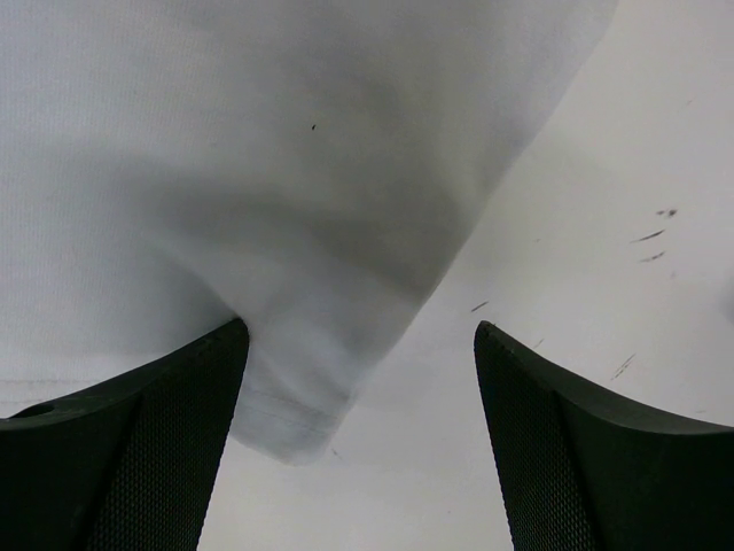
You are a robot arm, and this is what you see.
Which one is less deep in the scene, the spot at (399, 413) or the spot at (39, 532)?
Answer:
the spot at (39, 532)
Out of the spot at (703, 476) and the spot at (623, 411), which is closer in?
Answer:
the spot at (703, 476)
Say the depth of the spot at (390, 362).
Answer:
18.4cm
Give me the range from the camera to the spot at (218, 85).
Answer:
10.9cm
How far is the spot at (567, 48) from where the picture was taken?
Answer:
13.0cm
